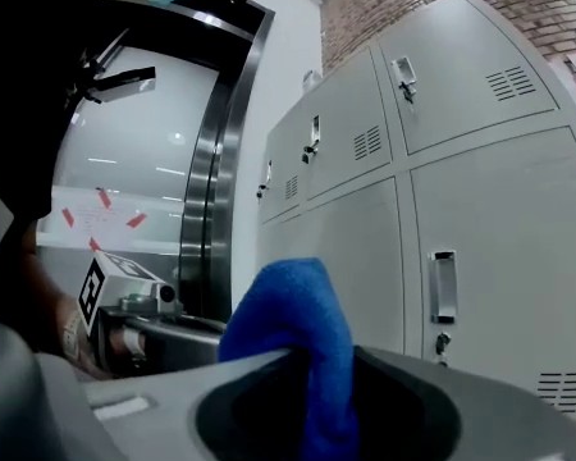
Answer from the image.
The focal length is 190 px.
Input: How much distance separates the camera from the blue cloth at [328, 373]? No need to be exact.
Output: 3 inches
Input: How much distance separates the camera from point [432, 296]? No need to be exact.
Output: 9 inches
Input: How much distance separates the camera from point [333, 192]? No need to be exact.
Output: 18 inches
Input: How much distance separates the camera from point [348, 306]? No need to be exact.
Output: 14 inches
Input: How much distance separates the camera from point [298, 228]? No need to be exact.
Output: 22 inches
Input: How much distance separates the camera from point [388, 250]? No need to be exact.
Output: 12 inches
